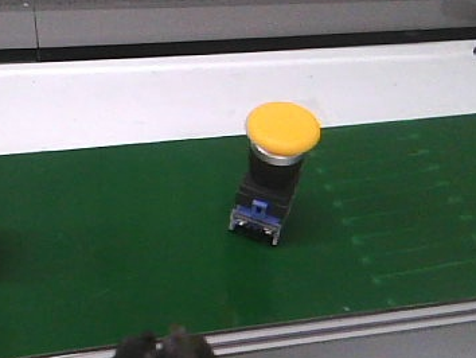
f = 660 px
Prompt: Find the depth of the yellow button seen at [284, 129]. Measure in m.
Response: 0.320 m

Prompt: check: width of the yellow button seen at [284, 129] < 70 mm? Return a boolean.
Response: true

